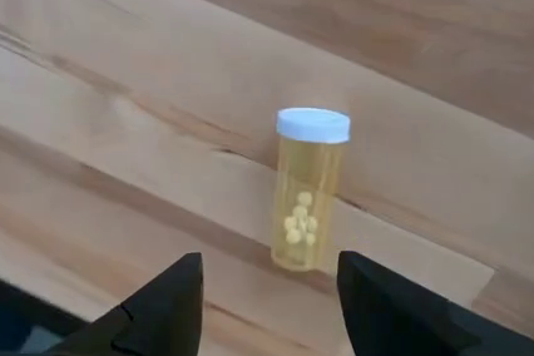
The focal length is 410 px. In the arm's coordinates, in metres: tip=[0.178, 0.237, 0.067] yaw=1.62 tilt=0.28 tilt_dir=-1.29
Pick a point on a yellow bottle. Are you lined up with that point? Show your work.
Yellow bottle: pixel (312, 128)
Spot straight below the gripper: (307, 178)
Error right in the image: about 0.001 m
Error up in the image: about 0.022 m
Image right, in the arm's axes = (cos(yaw), sin(yaw)) = (cos(1.62), sin(1.62)) = (-0.049, 0.999)
Image up, in the arm's axes = (-sin(yaw), cos(yaw)) = (-0.999, -0.049)
Move = error right * image right + error up * image up = 0.001 * (-0.049, 0.999) + 0.022 * (-0.999, -0.049) = (-0.022, 0.000) m
New position = tip + move = (0.178, 0.237) + (-0.022, 0.000) = (0.156, 0.237) m
Distance to move = sqrt((-0.022)^2 + 0.000^2) = 0.022 m
Lined up (within 0.02 m)? 0.022 >= 0.02, so no
